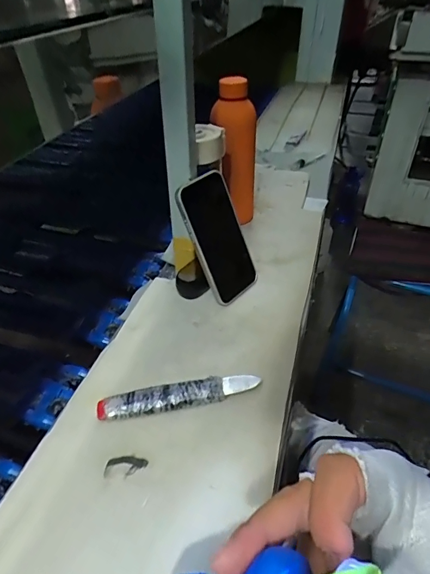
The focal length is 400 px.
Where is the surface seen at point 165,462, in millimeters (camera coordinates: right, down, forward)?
(-46, 161, 369)

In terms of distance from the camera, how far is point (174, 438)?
38.6cm

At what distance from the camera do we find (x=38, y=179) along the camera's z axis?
0.890m

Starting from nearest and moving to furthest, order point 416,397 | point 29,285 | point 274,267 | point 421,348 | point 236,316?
point 236,316 < point 274,267 < point 29,285 < point 416,397 < point 421,348

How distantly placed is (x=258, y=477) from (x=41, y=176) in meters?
0.804

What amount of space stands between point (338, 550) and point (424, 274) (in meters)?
0.997

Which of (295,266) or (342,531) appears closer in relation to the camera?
(342,531)

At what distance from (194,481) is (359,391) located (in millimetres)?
1062

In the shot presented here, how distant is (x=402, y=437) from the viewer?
4.366ft

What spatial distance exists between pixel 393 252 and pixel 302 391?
0.544 metres

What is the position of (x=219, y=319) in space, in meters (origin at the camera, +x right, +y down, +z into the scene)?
(0.006, 0.041, 0.511)

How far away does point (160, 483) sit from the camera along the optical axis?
13.99 inches

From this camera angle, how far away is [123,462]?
0.367 m

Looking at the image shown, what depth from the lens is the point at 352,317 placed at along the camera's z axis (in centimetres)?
172.8

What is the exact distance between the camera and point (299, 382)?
1.293 meters

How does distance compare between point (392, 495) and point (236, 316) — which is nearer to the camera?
point (392, 495)

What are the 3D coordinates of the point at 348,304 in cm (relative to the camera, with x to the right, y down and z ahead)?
(40.7, 5.2, 122.9)

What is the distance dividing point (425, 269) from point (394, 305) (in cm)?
66.4

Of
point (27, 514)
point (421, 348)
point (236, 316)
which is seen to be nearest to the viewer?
point (27, 514)

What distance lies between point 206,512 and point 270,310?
270 mm

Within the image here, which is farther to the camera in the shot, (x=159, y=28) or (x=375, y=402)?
(x=375, y=402)

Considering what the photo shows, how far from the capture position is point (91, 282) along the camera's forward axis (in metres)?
0.705

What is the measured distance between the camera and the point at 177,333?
0.491 meters
